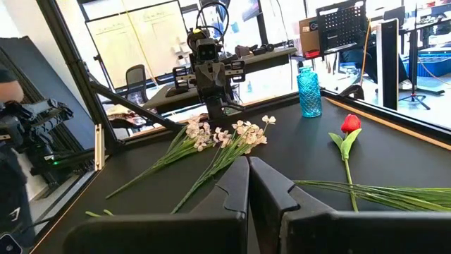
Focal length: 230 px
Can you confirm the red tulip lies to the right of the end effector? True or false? True.
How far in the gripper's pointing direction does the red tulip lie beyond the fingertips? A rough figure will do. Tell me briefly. 34 cm more.
